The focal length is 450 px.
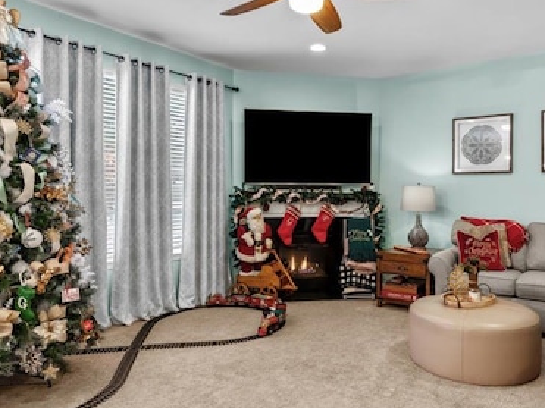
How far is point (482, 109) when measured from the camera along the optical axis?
4.48 meters

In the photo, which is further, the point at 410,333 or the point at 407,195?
the point at 407,195

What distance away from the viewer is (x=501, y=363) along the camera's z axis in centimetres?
248

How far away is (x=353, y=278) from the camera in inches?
188

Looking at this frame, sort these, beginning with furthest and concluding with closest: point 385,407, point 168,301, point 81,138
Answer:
point 168,301 → point 81,138 → point 385,407

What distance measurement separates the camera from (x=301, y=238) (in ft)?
16.2

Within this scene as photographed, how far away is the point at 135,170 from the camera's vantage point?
416cm

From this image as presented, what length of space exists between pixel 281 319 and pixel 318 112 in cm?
236

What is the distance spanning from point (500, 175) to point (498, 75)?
1021mm

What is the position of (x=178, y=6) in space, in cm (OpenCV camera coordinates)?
(-68, -147, 342)

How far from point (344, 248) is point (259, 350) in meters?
1.93

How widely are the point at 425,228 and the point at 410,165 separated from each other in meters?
0.74

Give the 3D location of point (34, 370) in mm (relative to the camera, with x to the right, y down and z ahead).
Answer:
(-1284, 911, 2663)

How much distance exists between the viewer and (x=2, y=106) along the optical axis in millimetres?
2577

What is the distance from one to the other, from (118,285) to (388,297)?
2451mm

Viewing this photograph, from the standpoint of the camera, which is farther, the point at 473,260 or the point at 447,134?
the point at 447,134

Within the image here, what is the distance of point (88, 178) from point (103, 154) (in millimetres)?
236

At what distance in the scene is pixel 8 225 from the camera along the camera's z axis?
8.30 ft

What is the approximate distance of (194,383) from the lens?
277cm

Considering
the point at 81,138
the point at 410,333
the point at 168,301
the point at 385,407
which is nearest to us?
the point at 385,407

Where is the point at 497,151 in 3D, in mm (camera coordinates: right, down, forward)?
(2315, -535, 4396)

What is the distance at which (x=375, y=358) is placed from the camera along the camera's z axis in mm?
3022

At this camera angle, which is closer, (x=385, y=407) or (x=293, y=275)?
(x=385, y=407)
